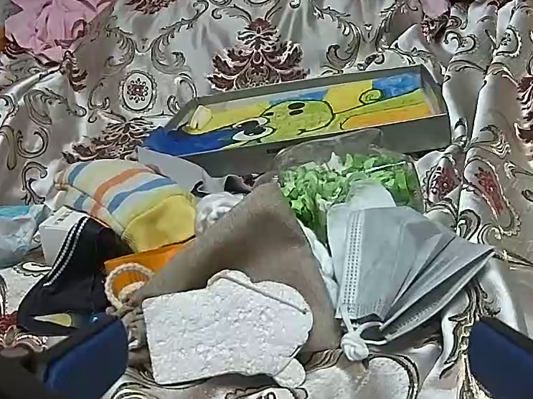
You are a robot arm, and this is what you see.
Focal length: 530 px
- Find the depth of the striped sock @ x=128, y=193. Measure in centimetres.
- 43.7 centimeters
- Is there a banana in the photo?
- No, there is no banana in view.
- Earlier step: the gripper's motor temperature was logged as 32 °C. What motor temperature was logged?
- It was 32 °C.
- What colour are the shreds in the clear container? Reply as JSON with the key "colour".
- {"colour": "green"}
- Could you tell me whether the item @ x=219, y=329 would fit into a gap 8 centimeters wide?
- yes
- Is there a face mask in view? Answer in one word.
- Yes
